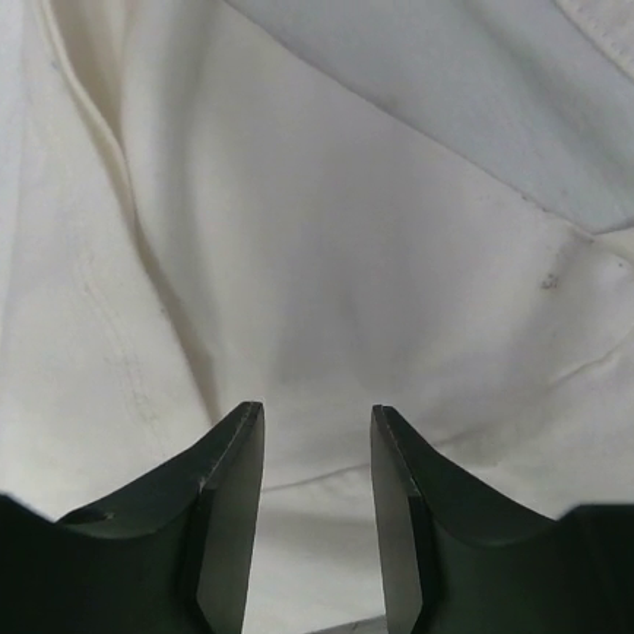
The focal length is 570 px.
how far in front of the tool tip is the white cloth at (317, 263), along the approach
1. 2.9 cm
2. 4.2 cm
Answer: 1
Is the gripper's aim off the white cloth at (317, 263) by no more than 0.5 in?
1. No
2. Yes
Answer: 1
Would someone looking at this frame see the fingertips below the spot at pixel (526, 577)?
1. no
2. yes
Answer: 1
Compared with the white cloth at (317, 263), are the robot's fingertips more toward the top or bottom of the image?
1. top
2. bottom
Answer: 2
